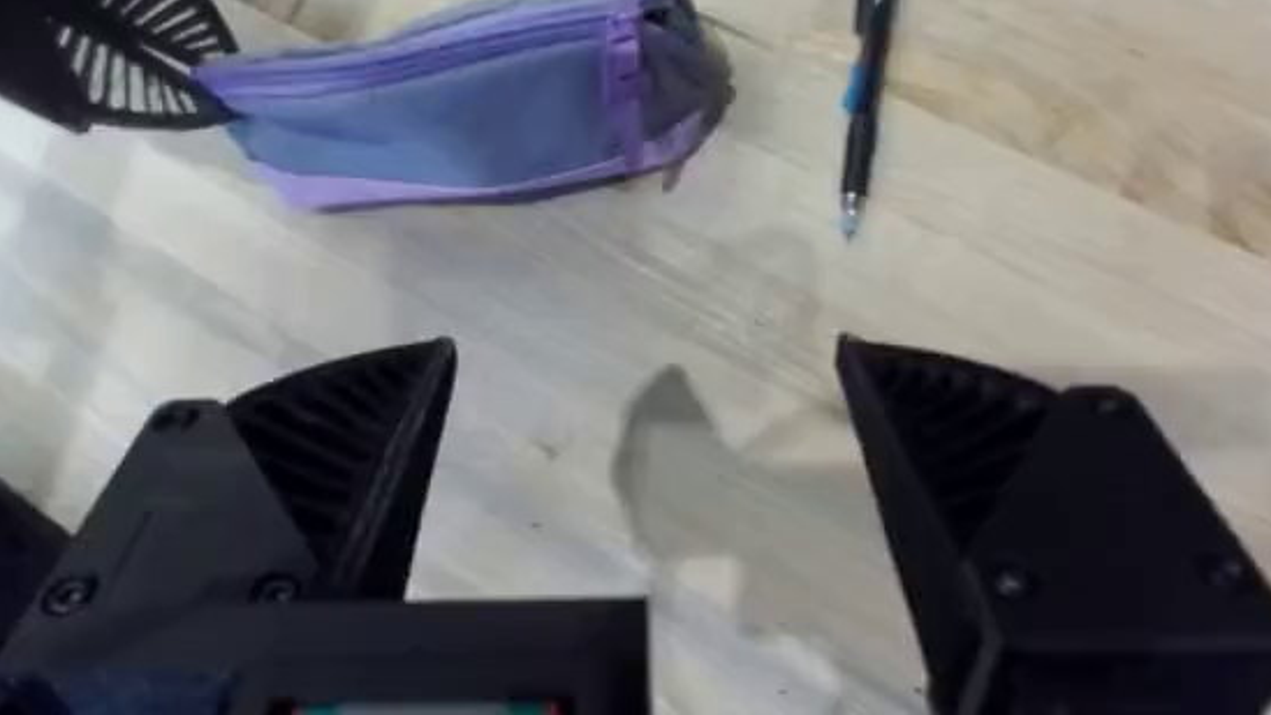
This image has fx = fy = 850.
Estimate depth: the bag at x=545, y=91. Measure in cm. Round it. approx. 33 cm
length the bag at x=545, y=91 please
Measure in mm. approx. 214 mm
